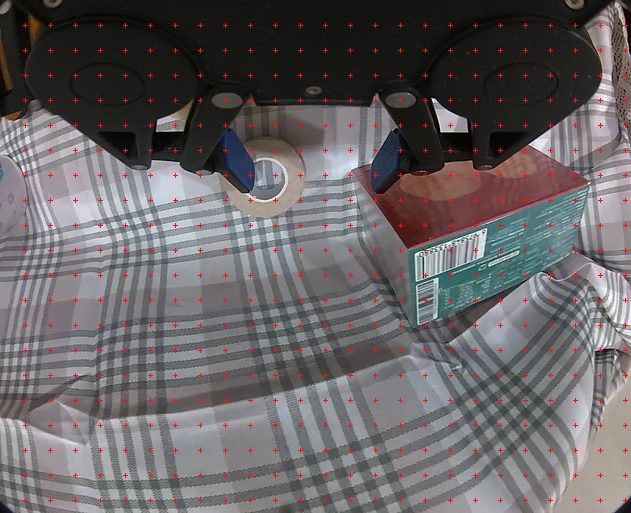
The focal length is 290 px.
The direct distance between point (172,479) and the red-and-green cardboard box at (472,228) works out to 7 in.
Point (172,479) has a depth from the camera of 4 in.
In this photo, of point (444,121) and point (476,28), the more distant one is point (444,121).
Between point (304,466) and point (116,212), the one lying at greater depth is point (116,212).
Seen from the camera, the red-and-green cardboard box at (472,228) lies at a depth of 5 in.
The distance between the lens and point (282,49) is 2 in.
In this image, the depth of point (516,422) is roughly 4 in.
